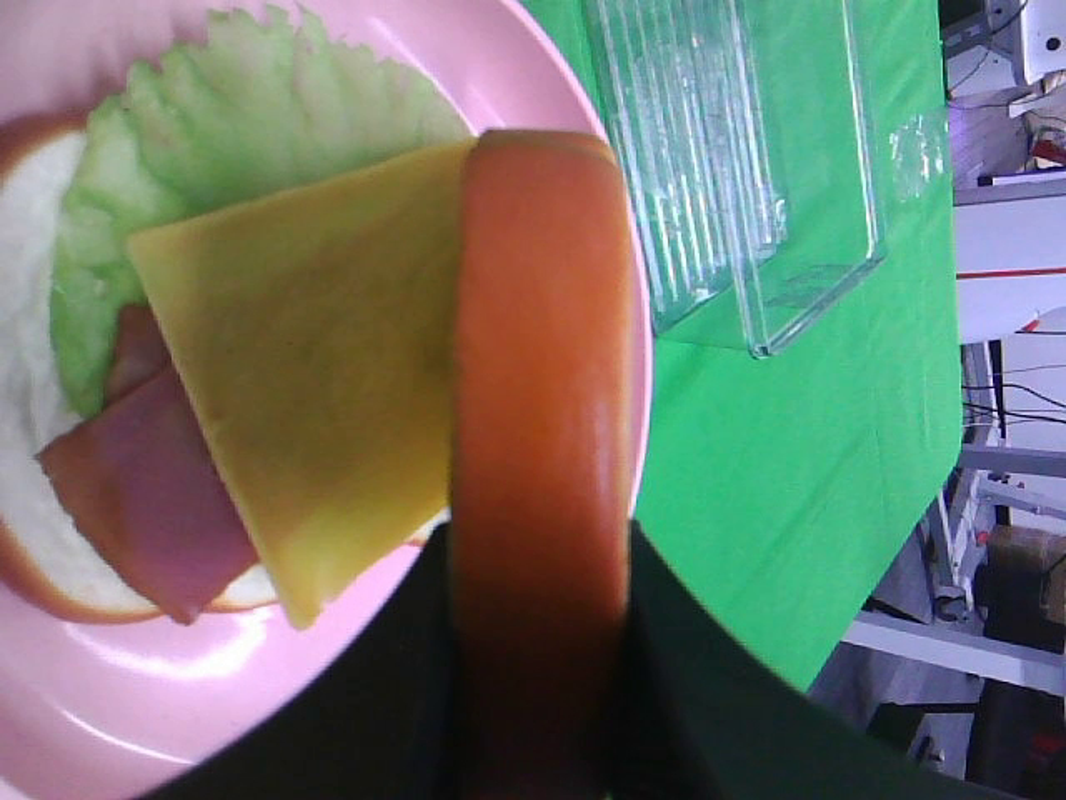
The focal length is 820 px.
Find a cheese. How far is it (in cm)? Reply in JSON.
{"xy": [302, 300], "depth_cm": 13.5}
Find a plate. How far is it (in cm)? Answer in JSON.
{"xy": [112, 709], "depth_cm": 16.1}
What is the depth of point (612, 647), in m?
0.08
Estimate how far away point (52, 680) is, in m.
0.15
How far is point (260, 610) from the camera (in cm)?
19.1
